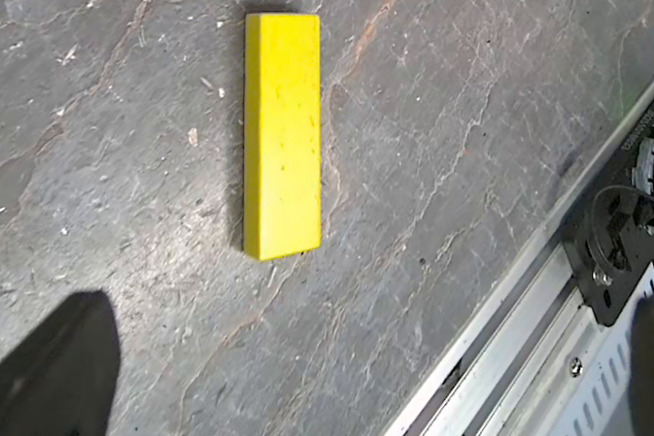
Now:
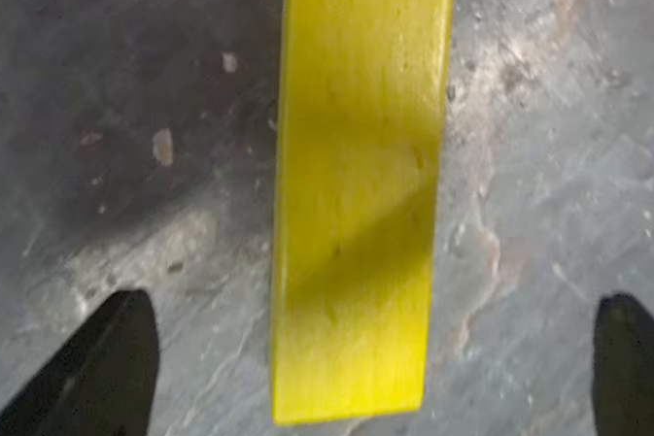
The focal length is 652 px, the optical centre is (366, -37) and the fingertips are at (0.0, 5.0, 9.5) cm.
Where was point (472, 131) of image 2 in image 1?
[324, 118]
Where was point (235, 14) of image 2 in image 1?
[224, 69]
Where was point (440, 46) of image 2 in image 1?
[317, 74]
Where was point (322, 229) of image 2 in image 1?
[275, 158]
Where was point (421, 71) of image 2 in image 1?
[310, 85]
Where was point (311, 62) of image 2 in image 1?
[268, 82]
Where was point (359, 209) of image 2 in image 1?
[290, 148]
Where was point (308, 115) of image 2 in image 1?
[267, 106]
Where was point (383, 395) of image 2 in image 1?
[304, 240]
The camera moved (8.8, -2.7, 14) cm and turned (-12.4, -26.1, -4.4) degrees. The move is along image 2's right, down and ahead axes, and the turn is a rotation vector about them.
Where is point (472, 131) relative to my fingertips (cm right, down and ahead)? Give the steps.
Same point in image 1: (324, 118)
Lens distortion: small
Corrected for the turn = (324, 118) rotated by (12.4, 26.1, 4.4) degrees = (625, -14)
Disparity in x = 625 - 472 = 153 px
Pixels from centre = 625 - 366 = 259 px
Depth = (focal length * move right - pixels from centre * move ahead) / disparity = (652 * 8.8 - 259 * 14) / 153 = (5737.6 - 3626) / 153 = 2111.6 / 153 = 13.8 cm
Right of the camera: about 2.2 cm
Down from the camera: about 3.3 cm
Offset = (right, down, depth) - fingertips = (2.2, 3.3, 13.8) - (0.0, 5.0, 9.5) = (2.2, -1.7, 4.3) cm
Between the fingers? no
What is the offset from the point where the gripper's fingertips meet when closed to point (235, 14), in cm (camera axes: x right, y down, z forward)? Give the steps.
Same point in image 1: (224, 69)
Lens distortion: small
Corrected for the turn = (224, 69) rotated by (12.4, 26.1, 4.4) degrees = (525, -75)
Disparity in x = 525 - 235 = 290 px
Pixels from centre = 525 - 366 = 159 px
Depth = (focal length * move right - pixels from centre * move ahead) / disparity = (652 * 8.8 - 159 * 14) / 290 = (5737.6 - 2226) / 290 = 3511.6 / 290 = 12.1 cm
Right of the camera = (x - centre x) * depth / focal length = (235 - 366) * 12.1 / 652 = -2.4 cm
Down from the camera = (y - centre y) * depth / focal length = (14 - (-37)) * 12.1 / 652 = 0.9 cm
Offset = (right, down, depth) - fingertips = (-2.4, 0.9, 12.1) - (0.0, 5.0, 9.5) = (-2.4, -4.1, 2.6) cm
Between the fingers? no
